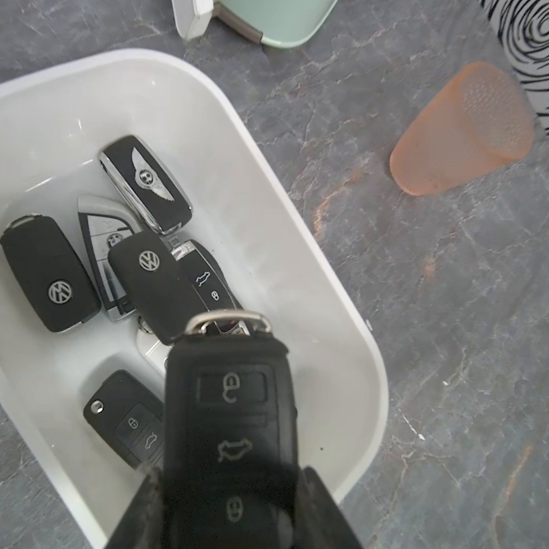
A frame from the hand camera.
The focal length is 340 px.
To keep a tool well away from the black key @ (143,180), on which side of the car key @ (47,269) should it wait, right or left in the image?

Left.

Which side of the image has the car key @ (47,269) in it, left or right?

Left.

